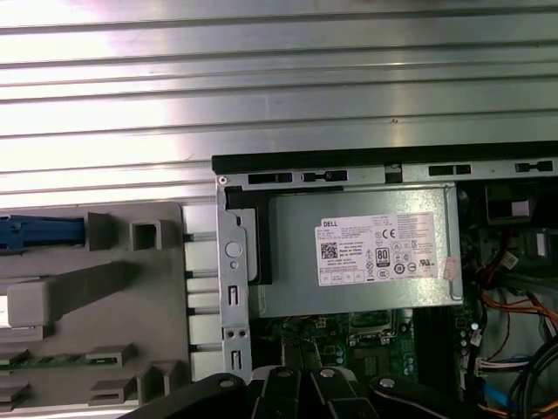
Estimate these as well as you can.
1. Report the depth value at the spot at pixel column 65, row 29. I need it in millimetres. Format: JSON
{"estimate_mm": 377}
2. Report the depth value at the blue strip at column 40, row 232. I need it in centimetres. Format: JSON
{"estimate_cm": 26.9}
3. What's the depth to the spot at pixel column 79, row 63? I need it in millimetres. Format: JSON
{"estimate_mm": 376}
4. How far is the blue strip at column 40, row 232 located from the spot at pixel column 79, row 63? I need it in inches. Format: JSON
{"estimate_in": 8.4}
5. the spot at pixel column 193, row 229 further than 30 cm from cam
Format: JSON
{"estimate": true}
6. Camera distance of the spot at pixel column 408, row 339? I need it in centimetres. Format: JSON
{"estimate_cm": 35.5}
